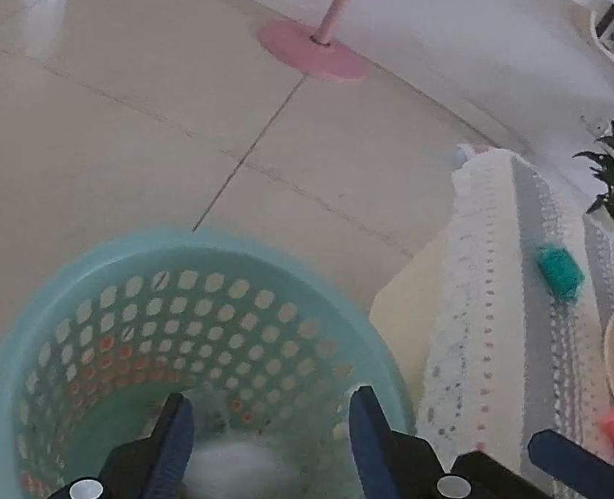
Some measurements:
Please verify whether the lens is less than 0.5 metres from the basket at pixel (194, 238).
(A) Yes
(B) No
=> A
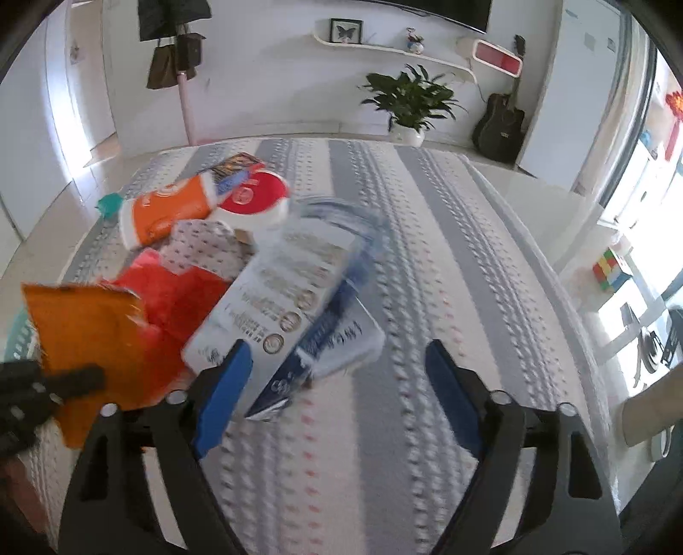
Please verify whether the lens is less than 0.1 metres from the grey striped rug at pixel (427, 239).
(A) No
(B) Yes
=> A
